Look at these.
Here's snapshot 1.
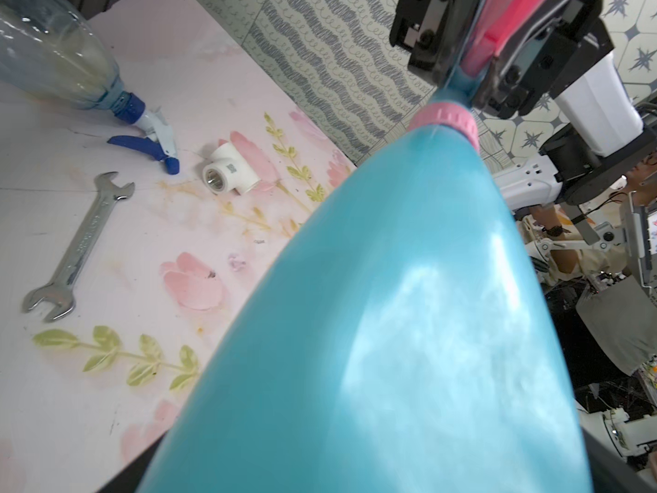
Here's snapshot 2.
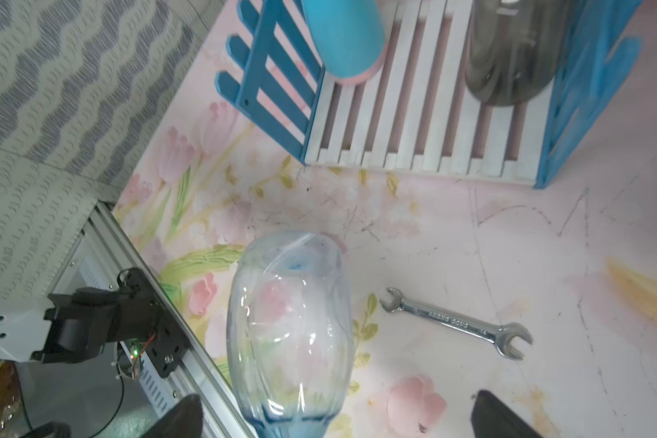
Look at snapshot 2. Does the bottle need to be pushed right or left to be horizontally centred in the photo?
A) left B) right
A

